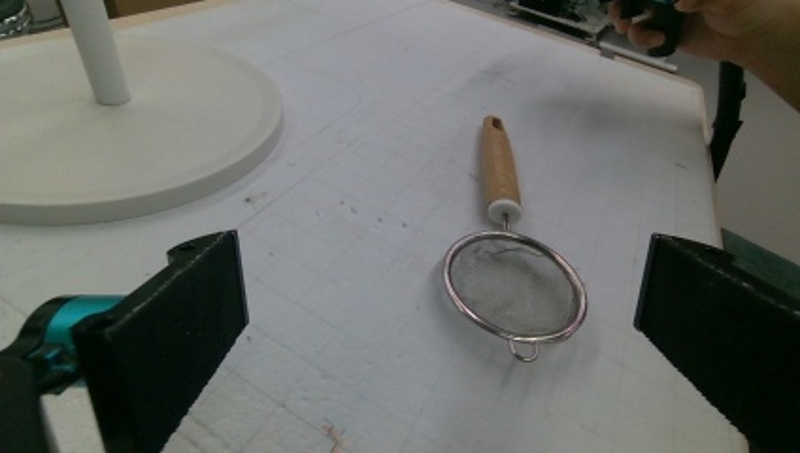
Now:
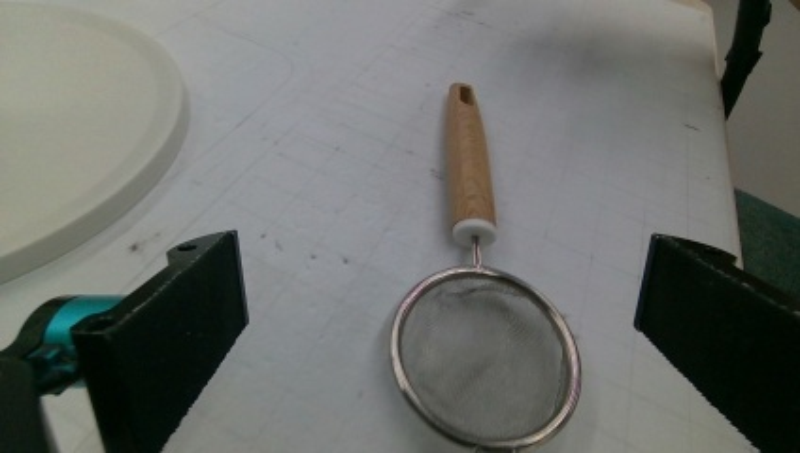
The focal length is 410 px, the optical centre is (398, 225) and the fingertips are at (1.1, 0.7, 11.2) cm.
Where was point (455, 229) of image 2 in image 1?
[490, 206]
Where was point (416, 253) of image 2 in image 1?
[458, 226]
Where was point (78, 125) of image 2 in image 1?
[206, 119]
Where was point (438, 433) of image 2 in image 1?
[480, 327]
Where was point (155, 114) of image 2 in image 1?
[262, 116]
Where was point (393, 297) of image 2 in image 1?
[441, 251]
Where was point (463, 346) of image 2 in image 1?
[495, 287]
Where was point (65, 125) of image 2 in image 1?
[196, 118]
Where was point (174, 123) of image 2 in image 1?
[275, 125]
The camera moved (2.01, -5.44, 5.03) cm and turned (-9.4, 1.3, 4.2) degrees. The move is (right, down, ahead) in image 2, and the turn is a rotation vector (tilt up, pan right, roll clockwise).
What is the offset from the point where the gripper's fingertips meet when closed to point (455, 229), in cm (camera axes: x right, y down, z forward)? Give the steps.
Match in image 1: (490, 206)
Lens distortion: small
With the camera's turn undone = (490, 206) rotated by (9.4, -1.3, -4.2) degrees = (478, 131)
Parallax in y = 131 - 229 = -98 px
Pixels from centre = 131 - 225 = -94 px
Depth = (focal length * move down - pixels from centre * move ahead) / parallax = (410 * (-5.44) - (-94) * 5.03) / (-98) = (-2230.4 - (-472.82)) / (-98) = -1757.58 / (-98) = 17.9 cm
Right of the camera = (x - centre x) * depth / focal length = (455 - 398) * 17.9 / 410 = 2.5 cm
Down from the camera = (y - centre y) * depth / focal length = (229 - 225) * 17.9 / 410 = 0.2 cm
Offset = (right, down, depth) - fingertips = (2.5, 0.2, 17.9) - (1.1, 0.7, 11.2) = (1.4, -0.5, 6.7) cm
Between the fingers? no
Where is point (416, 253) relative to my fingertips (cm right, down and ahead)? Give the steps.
Match in image 1: (458, 226)
Lens distortion: small
With the camera's turn undone = (458, 226) rotated by (9.4, -1.3, -4.2) degrees = (447, 154)
Parallax in y = 154 - 253 = -99 px
Pixels from centre = 154 - 225 = -71 px
Depth = (focal length * move down - pixels from centre * move ahead) / parallax = (410 * (-5.44) - (-71) * 5.03) / (-99) = (-2230.4 - (-357.13)) / (-99) = -1873.27 / (-99) = 18.9 cm
Right of the camera = (x - centre x) * depth / focal length = (416 - 398) * 18.9 / 410 = 0.8 cm
Down from the camera = (y - centre y) * depth / focal length = (253 - 225) * 18.9 / 410 = 1.3 cm
Offset = (right, down, depth) - fingertips = (0.8, 1.3, 18.9) - (1.1, 0.7, 11.2) = (-0.3, 0.6, 7.7) cm
Between the fingers? no
